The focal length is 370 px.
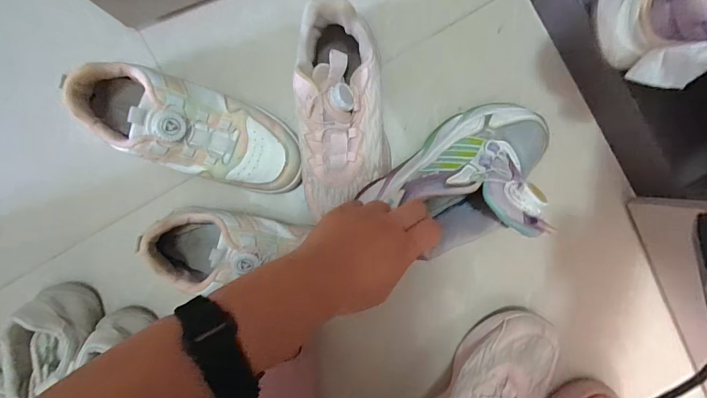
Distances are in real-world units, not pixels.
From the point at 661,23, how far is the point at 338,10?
9.94 inches

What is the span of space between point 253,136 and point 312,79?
0.299ft

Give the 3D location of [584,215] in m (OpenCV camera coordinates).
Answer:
(0.285, 0.020, 0.466)

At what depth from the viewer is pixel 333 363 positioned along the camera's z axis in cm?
47.6

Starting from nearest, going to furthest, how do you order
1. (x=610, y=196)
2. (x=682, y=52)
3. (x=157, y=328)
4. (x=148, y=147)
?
(x=157, y=328), (x=682, y=52), (x=148, y=147), (x=610, y=196)

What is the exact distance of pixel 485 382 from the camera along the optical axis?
16.06 inches

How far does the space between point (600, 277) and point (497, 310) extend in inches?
5.25

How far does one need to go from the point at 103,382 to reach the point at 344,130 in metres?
0.284

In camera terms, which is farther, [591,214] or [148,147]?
[591,214]

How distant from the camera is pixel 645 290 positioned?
456 millimetres

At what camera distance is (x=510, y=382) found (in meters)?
0.413

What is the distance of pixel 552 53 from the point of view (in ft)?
1.471

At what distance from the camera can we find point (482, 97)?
0.459m

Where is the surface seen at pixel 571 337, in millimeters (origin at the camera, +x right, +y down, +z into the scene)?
(269, 171, 468)

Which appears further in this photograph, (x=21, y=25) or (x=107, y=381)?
(x=21, y=25)

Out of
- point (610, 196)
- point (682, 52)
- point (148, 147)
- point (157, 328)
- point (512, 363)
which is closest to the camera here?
point (157, 328)

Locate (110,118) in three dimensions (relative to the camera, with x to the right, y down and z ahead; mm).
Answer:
(-258, -86, 391)

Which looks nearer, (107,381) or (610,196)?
(107,381)

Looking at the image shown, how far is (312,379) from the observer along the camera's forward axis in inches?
18.54

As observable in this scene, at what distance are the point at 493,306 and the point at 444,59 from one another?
311 mm

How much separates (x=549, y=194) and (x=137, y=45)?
52.8 cm

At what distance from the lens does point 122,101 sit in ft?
1.319

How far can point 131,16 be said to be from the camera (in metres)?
0.418
